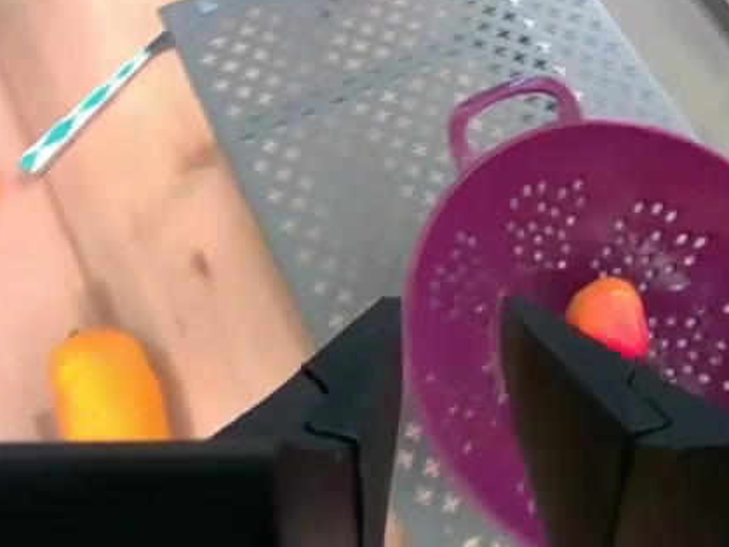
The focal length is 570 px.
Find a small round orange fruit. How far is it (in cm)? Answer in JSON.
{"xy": [608, 305], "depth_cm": 22.5}
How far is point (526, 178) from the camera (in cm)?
22.2
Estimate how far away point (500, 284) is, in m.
0.24
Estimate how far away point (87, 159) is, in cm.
39.8
